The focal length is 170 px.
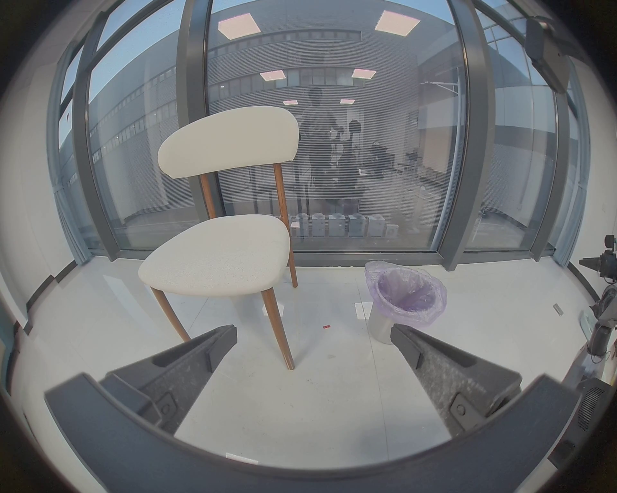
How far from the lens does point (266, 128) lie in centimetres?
39.4

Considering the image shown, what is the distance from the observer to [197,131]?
377 mm

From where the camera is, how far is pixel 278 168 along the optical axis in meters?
0.53

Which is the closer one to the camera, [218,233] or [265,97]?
[218,233]

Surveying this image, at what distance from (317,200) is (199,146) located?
2.042 ft

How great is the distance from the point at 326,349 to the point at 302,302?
0.26 meters

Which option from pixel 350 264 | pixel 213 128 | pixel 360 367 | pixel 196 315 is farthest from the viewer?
pixel 350 264

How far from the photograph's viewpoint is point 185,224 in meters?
0.95

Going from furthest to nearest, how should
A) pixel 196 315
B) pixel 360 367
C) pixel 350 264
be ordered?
pixel 350 264
pixel 196 315
pixel 360 367

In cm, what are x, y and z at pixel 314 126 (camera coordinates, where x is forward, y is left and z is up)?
(69.5, -3.0, 57.4)

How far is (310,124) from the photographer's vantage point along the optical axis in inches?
27.20

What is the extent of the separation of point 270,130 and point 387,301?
60.3 cm

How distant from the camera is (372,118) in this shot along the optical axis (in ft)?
2.15

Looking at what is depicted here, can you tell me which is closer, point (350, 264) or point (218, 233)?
point (218, 233)

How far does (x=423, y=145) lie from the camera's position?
0.69 meters

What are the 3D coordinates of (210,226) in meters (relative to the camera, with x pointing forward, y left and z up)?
(0.514, 0.325, 0.068)

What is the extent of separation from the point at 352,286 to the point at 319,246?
1.052 feet

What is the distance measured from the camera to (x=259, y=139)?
0.41m

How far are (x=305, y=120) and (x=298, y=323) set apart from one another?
938mm

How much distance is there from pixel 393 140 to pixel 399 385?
1.06 meters

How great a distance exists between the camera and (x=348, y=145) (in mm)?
735

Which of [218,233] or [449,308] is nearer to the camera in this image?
[218,233]

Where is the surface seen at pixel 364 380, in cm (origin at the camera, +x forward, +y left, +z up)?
(47.4, -19.8, -46.9)
